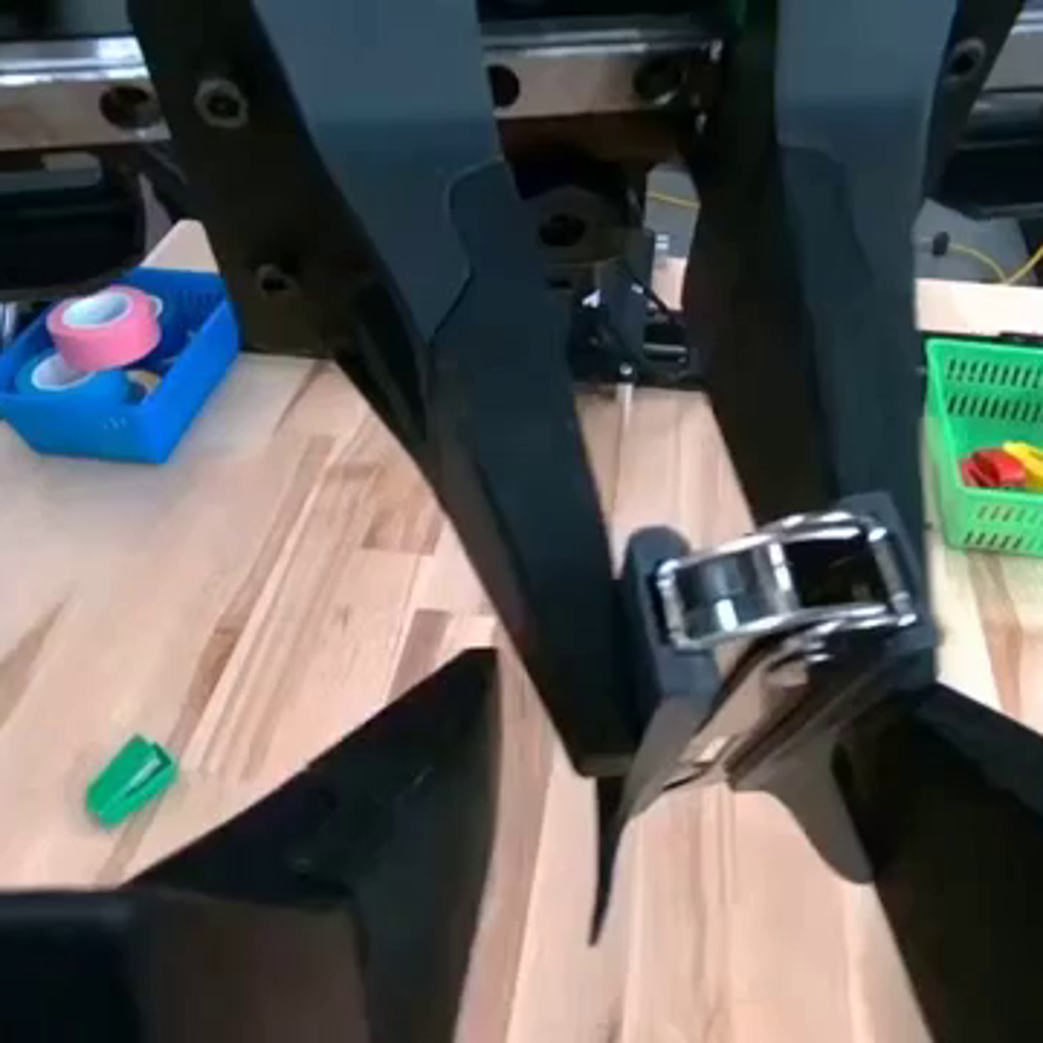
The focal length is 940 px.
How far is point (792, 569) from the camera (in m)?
0.067
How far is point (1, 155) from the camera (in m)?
0.109
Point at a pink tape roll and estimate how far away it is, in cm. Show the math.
Location: (105, 331)
Edges: (55, 344), (158, 315)
Apparent size = sqrt((158 - 55)^2 + (344 - 315)^2) = 107 px
Physical size: about 6.3 cm
Distance = focal length * physical size / apparent size = 940 * 6.3 / 107 = 55.3 cm
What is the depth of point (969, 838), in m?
0.076
